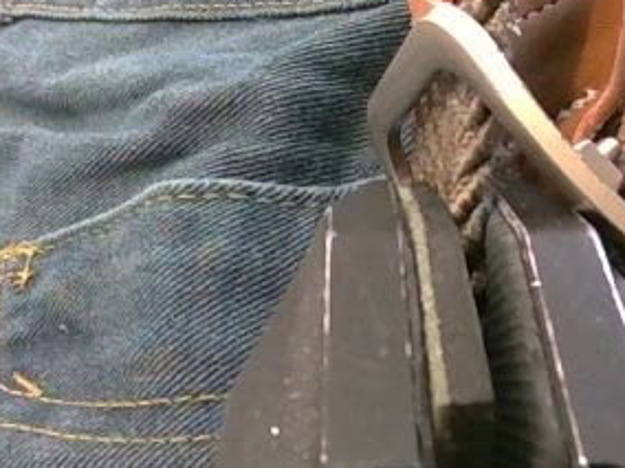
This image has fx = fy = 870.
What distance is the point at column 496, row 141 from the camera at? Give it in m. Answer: Roughly 0.084 m.
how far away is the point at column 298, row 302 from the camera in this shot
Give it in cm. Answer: That's 7.0 cm.
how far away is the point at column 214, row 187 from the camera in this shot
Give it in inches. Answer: 6.5 in from the camera.
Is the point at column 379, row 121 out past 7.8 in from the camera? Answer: No.
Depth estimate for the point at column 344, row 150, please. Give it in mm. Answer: About 164 mm from the camera.
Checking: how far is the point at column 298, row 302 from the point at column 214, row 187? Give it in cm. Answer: Around 9.9 cm.
